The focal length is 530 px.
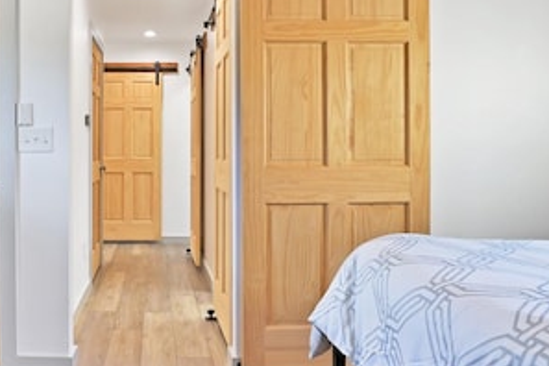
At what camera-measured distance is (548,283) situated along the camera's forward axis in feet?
4.70

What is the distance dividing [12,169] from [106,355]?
1109 mm

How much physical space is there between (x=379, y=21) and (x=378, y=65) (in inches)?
8.3

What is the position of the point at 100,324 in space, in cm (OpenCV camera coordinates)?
(-110, 89, 322)

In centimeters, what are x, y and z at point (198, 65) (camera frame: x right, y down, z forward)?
(-70, -106, 472)

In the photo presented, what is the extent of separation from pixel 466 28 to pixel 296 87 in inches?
35.0

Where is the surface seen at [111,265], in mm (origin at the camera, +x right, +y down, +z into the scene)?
(-1600, 809, 5016)

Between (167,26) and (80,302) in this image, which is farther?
(167,26)

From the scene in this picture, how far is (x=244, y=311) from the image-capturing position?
2.59 meters

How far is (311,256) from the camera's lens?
2.67m

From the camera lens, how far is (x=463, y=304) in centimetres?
129

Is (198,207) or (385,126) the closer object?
(385,126)

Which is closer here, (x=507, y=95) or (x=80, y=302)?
(x=507, y=95)

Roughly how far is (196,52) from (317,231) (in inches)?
106

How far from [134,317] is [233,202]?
4.31 ft

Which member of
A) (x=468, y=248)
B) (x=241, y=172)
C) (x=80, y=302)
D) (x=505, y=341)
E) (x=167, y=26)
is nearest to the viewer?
(x=505, y=341)

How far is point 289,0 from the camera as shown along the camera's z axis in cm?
258

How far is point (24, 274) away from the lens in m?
2.38

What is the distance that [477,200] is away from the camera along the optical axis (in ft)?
9.44

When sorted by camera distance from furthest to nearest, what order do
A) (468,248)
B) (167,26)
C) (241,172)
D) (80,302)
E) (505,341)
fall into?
(167,26) → (80,302) → (241,172) → (468,248) → (505,341)

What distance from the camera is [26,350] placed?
2.39m

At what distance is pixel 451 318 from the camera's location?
1291 millimetres

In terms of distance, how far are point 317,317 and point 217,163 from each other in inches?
63.8
